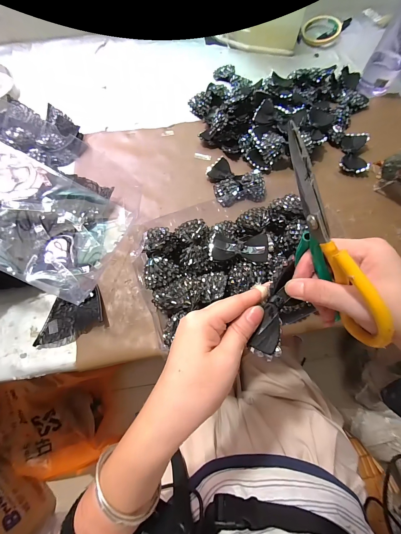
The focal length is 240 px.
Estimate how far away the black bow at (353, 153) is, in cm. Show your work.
Edges: (354, 133), (354, 175)
Actual size across the line of sight ≈ 8.2 cm
Size in the image = 175 - 133 = 42 px
Distance from the camera = focal length · actual size / size in the image = 240 · 8.2 / 42 = 46.9 cm
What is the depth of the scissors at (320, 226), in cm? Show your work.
Edges: (288, 139), (391, 343)
Actual size across the line of sight ≈ 17.4 cm
Size in the image = √((391 - 288)² + (343 - 139)²) = 229 px
Distance from the camera = focal length · actual size / size in the image = 240 · 17.4 / 229 = 18.2 cm
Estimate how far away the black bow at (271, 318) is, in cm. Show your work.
Edges: (294, 260), (258, 354)
Actual size across the line of sight ≈ 9.2 cm
Size in the image = √((294 - 258)² + (354 - 260)²) = 101 px
Distance from the camera = focal length · actual size / size in the image = 240 · 9.2 / 101 = 21.9 cm
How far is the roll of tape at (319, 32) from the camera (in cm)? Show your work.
Edges: (300, 30), (342, 30)
Actual size across the line of sight ≈ 10.3 cm
Size in the image = 342 - 300 = 42 px
Distance from the camera = focal length · actual size / size in the image = 240 · 10.3 / 42 = 58.9 cm
